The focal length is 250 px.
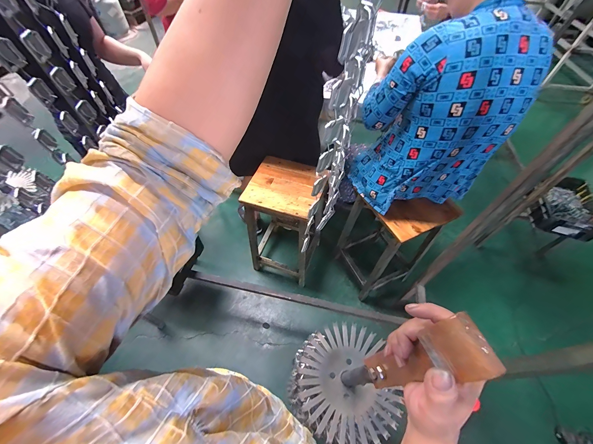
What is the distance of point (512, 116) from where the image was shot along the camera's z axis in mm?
647

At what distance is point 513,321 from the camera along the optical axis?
4.171ft

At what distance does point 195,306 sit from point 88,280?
1.344 metres

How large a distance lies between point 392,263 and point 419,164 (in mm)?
777

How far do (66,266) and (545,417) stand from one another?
1.685 meters

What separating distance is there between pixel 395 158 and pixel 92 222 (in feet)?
2.681

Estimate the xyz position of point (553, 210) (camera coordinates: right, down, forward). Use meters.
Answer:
(1.234, -0.053, 1.203)

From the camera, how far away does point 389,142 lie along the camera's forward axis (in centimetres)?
84.4

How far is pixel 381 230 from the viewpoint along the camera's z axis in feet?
4.907

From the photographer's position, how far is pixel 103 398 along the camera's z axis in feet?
0.487

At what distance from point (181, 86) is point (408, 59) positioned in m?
0.652

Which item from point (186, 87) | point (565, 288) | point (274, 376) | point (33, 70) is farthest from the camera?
point (565, 288)

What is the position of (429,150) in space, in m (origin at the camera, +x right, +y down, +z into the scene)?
(0.379, -0.204, 0.715)

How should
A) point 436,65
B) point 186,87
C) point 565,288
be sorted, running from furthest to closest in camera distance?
point 565,288
point 436,65
point 186,87

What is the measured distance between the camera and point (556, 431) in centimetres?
104.8

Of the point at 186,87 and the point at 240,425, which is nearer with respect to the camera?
the point at 186,87

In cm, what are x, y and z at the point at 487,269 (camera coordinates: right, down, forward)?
(114.7, 28.5, 150.2)

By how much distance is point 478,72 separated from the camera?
56.7 cm

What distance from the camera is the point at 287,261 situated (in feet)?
5.017

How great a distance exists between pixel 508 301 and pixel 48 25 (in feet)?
6.416

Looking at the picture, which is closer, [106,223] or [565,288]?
[106,223]

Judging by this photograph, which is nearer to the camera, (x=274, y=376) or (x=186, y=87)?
(x=186, y=87)

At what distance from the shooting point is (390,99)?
69.5 cm
